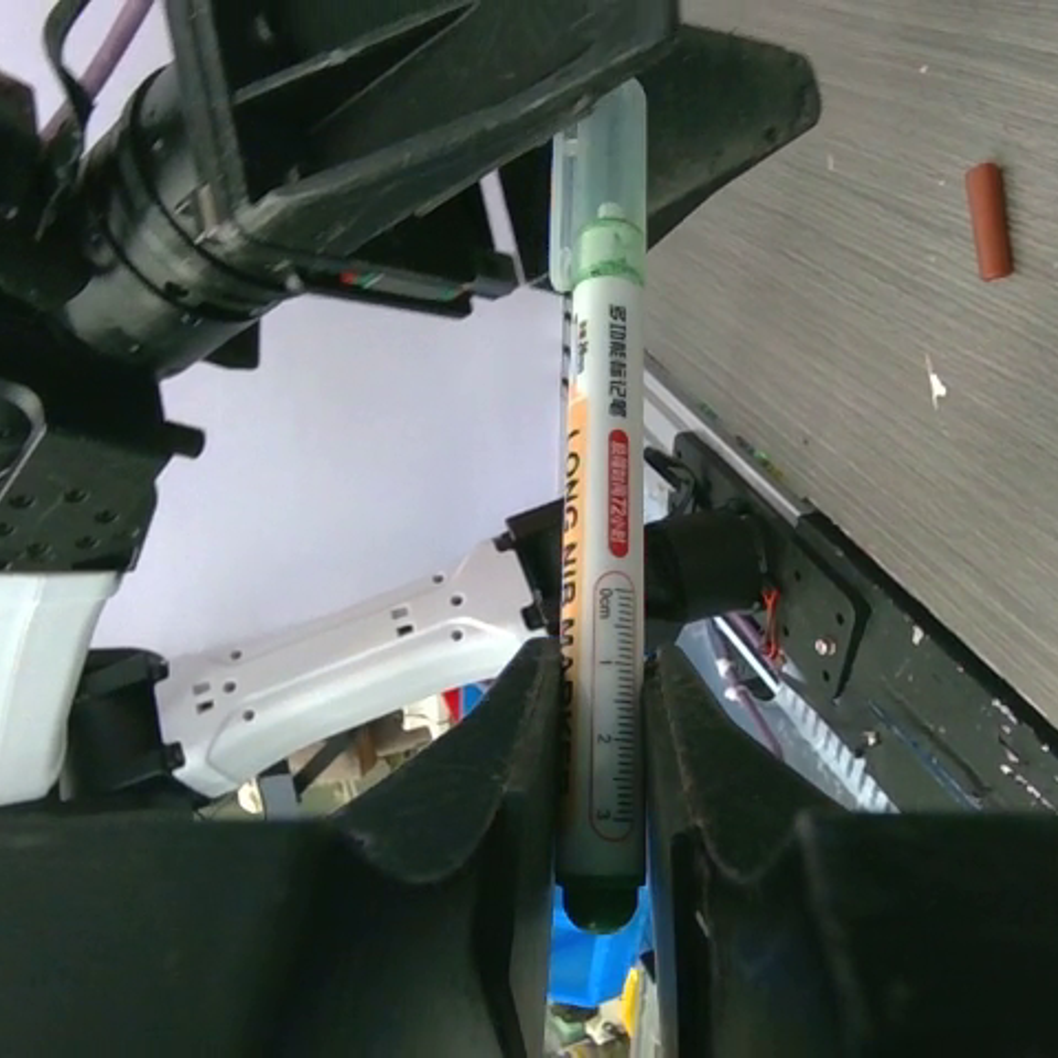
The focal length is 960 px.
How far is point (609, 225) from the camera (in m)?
0.140
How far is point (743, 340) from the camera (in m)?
0.550
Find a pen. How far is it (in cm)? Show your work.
Position in the image: (600, 155)
Edge pixels: (596, 931), (598, 104)
Size in the image = √((598 - 596)² + (931 - 104)²) = 827 px
True size ≈ 11.9 cm
Depth = focal length · true size / size in the image = 960 · 11.9 / 827 = 13.8 cm
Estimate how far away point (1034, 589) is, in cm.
38.2
